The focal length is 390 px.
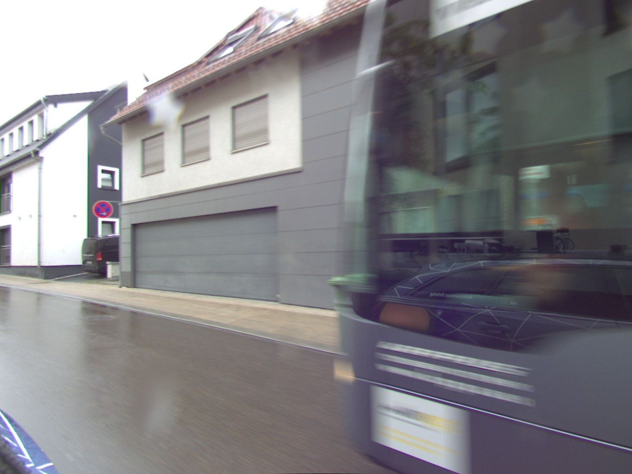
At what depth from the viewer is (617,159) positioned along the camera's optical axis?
5.39ft

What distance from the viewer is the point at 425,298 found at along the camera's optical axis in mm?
7421

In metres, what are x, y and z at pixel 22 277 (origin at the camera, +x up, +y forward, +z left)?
(-2.02, 20.52, 15.00)

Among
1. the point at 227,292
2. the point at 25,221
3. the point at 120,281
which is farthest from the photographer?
the point at 25,221

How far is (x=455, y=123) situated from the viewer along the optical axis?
6.06ft

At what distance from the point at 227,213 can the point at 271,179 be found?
1.97 m

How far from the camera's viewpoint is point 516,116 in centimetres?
169

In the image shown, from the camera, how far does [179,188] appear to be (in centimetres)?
1220

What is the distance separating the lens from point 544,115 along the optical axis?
162 centimetres

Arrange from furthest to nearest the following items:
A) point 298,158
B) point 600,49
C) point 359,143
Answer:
point 298,158 > point 359,143 > point 600,49

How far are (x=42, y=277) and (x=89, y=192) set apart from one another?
4584 mm

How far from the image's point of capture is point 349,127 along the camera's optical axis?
2.20m

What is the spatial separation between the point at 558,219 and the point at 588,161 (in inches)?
17.4

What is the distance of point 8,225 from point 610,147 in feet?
89.2

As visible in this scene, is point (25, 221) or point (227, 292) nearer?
point (227, 292)

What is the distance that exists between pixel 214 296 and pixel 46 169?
45.2 feet

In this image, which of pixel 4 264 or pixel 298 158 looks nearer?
pixel 298 158

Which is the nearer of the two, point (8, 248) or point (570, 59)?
point (570, 59)

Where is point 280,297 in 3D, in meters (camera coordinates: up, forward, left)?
(-1.41, 9.41, 0.84)

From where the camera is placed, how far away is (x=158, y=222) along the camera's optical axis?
12.9 metres

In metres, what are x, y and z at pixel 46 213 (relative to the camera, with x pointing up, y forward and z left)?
(1.09, 19.12, 12.87)

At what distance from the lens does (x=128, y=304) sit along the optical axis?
34.8 ft

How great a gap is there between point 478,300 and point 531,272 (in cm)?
439
